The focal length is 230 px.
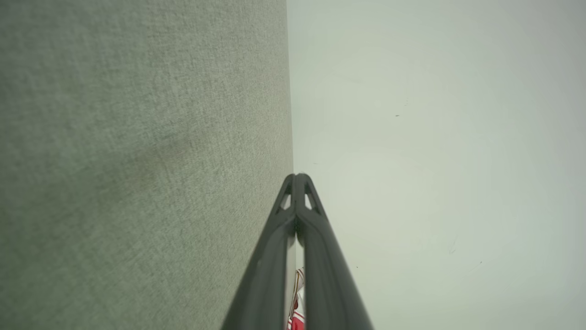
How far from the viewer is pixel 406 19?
0.364 m
